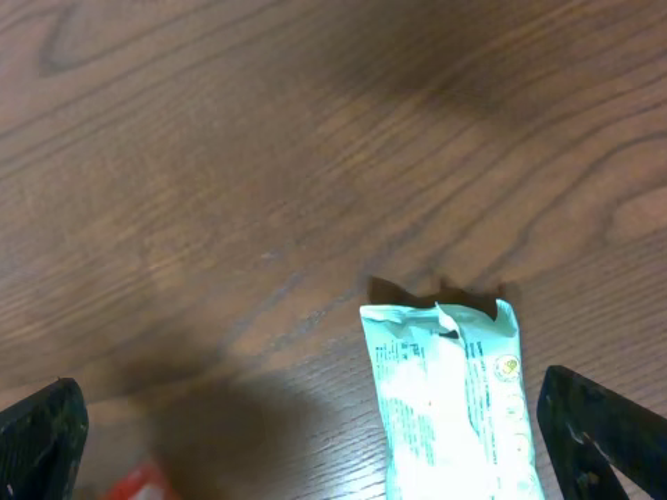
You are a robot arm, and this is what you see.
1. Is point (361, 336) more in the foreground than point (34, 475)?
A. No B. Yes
A. No
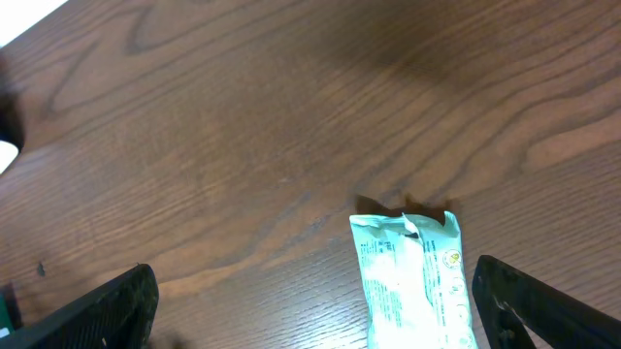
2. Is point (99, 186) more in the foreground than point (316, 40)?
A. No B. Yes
A. No
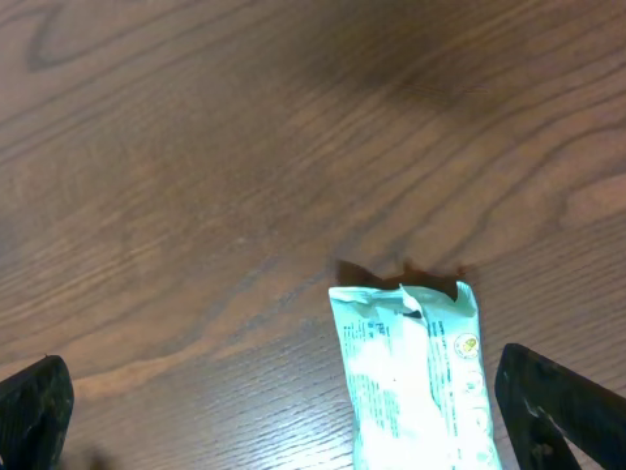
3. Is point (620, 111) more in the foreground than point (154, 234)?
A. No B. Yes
B. Yes
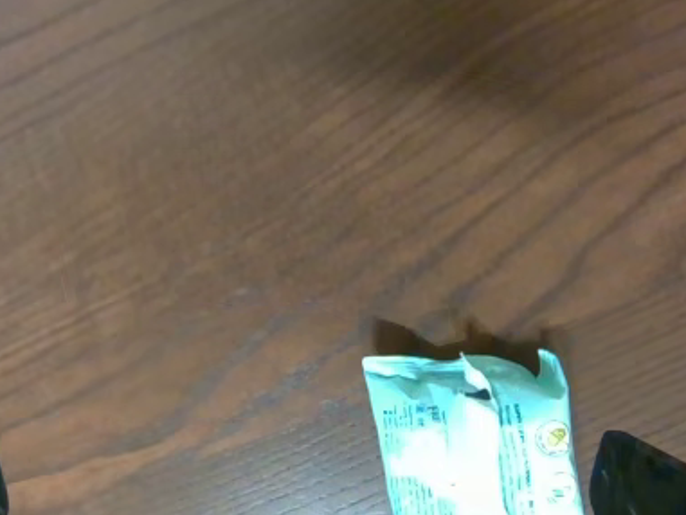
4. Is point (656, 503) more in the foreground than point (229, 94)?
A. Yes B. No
A. Yes
